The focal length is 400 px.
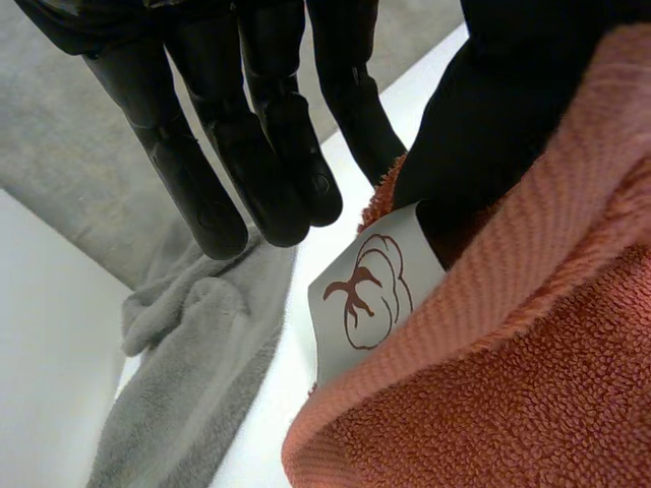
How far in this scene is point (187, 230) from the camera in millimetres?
547

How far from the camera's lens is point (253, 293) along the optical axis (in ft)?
1.15

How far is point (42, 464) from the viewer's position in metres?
0.32

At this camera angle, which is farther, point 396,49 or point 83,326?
point 396,49

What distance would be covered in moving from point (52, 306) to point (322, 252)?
0.34 meters

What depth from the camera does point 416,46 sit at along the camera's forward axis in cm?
63.4

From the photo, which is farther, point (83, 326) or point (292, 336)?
point (83, 326)

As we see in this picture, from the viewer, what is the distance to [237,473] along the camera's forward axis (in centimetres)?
22.9

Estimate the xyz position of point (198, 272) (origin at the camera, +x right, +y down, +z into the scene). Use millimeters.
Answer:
(-122, 24, 380)

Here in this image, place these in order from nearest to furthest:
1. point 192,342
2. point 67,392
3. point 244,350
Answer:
point 244,350 < point 192,342 < point 67,392

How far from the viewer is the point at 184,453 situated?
25.0 centimetres

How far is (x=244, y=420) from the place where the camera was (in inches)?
10.08

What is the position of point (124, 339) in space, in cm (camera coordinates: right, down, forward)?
(-20.2, 9.2, 39.8)

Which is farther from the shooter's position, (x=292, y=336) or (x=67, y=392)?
(x=67, y=392)

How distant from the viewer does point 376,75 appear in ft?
2.08

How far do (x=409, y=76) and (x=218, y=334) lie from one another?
1.597ft

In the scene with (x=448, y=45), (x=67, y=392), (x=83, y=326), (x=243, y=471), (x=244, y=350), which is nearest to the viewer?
(x=243, y=471)

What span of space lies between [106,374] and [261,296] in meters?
0.25

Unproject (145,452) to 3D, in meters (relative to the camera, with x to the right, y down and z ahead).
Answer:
(-0.129, 0.147, 0.282)

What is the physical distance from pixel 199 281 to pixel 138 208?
0.30 m

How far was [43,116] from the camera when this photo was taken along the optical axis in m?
0.53

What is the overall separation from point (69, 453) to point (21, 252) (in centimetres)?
26.5

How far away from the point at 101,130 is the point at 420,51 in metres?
0.50
